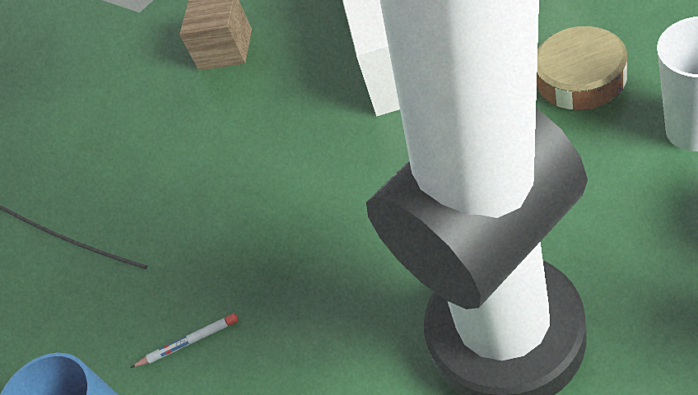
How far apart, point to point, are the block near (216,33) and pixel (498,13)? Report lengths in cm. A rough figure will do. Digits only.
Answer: 62
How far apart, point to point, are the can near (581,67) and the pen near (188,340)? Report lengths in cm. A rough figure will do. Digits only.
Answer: 44
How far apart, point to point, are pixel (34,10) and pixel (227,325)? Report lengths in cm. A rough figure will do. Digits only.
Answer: 61
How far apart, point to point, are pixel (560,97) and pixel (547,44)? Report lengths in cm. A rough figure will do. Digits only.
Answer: 6
